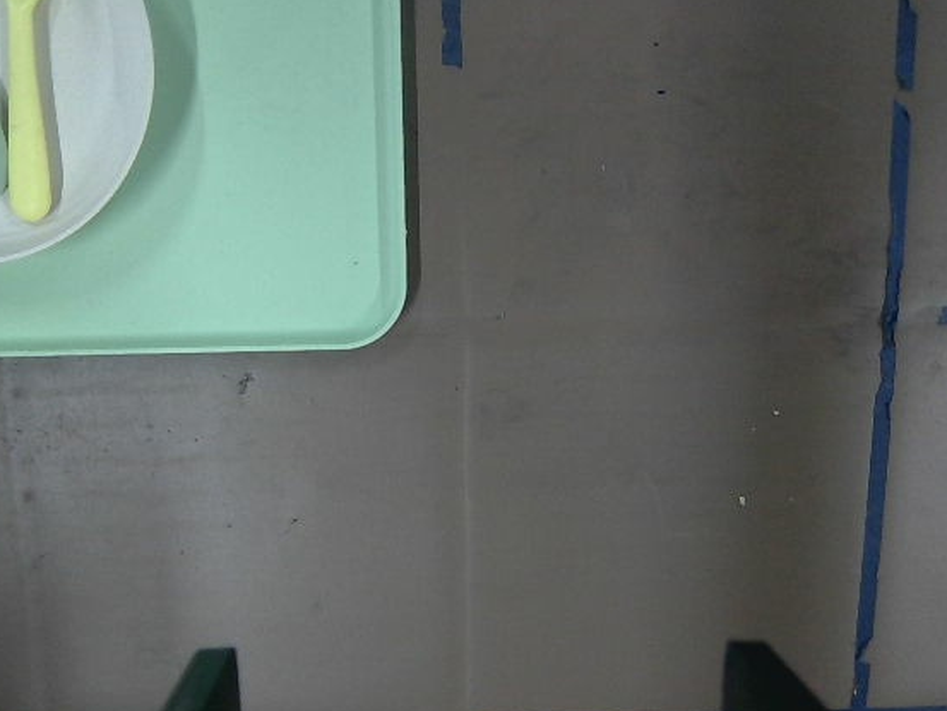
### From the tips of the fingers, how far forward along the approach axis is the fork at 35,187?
25.5 cm

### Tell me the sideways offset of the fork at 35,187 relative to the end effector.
20.8 cm left

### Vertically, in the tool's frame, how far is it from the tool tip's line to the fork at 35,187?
12.9 cm up

